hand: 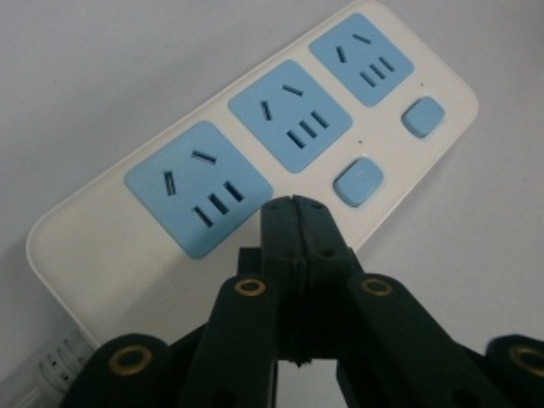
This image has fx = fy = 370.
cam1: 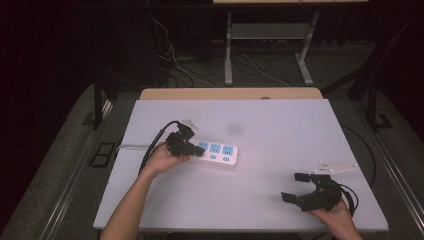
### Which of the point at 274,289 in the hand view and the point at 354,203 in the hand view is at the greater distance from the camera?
point at 354,203 in the hand view

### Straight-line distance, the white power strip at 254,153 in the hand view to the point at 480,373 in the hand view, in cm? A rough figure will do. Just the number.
9

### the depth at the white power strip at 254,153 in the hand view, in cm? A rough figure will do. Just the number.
12

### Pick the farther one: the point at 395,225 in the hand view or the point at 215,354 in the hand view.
point at 395,225 in the hand view

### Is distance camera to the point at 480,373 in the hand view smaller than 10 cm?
Yes.

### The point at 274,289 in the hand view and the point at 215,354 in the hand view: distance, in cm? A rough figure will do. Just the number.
2

